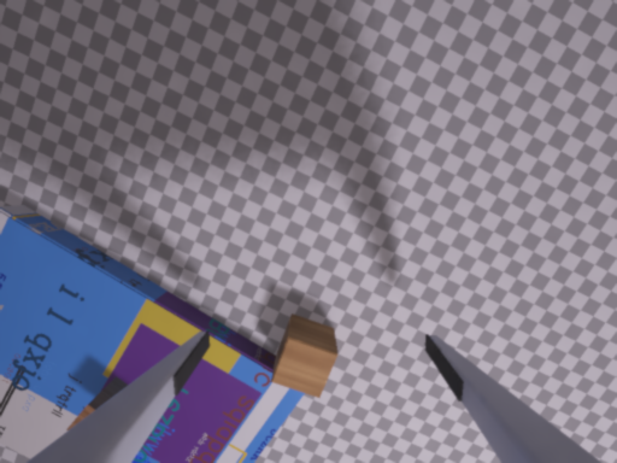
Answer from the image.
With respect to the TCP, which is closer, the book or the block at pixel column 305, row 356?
block

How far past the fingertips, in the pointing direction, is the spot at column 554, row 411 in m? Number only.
0.031

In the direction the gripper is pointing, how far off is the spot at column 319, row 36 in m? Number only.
0.030

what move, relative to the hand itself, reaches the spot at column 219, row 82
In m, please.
left 0.051, up 0.128, forward 0.029

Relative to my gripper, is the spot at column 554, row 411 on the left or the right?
right

